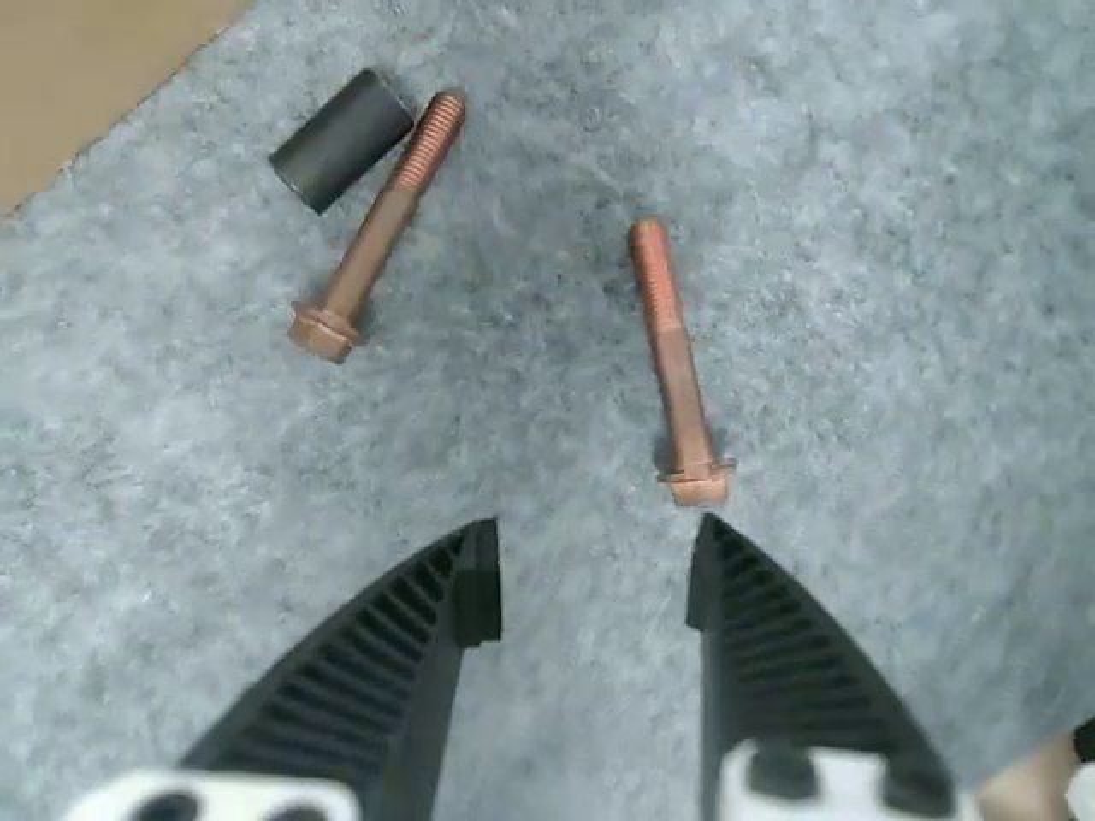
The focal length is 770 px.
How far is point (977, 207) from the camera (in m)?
0.217
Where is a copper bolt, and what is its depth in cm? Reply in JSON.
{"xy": [669, 361], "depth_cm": 20.1}
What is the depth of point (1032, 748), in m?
0.219
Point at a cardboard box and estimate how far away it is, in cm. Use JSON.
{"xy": [84, 53], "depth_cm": 17.4}
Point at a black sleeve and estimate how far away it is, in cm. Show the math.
Pixel: (341, 141)
Endpoints: (291, 188), (393, 94)
Size in pixels = √((393 − 291)² + (188 − 94)²) = 139 px
Real size ≈ 3.4 cm
Distance from the camera = focal length × real size / size in pixels = 770 × 3.4 / 139 = 18.8 cm
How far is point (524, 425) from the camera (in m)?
0.208
